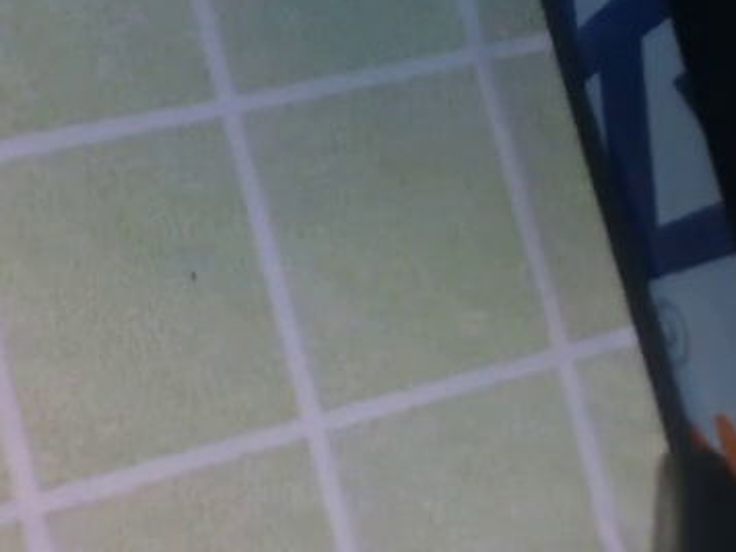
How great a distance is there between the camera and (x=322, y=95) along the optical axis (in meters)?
0.185

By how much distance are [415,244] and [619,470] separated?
46 millimetres

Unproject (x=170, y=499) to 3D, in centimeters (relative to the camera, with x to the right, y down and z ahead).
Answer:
(-2.7, 3.1, 17.1)

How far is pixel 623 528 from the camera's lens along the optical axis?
183 mm

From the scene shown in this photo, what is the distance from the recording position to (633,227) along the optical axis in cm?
18.3

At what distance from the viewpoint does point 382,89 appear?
0.612ft

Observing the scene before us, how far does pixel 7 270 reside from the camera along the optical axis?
0.566 feet

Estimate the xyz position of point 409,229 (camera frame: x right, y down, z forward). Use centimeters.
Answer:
(0.6, -0.7, 18.4)

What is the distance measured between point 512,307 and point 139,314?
54mm

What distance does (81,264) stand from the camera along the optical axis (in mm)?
174

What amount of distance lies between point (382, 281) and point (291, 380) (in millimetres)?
20

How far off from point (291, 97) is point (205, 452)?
2.07 inches

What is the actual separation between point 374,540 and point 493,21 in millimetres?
80

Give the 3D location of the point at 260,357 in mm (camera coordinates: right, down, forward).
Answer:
(-15, 11, 177)

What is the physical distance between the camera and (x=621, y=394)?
18.6 cm

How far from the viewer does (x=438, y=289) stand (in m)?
0.183

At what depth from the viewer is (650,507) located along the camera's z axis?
18.4 cm

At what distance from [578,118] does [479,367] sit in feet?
0.137
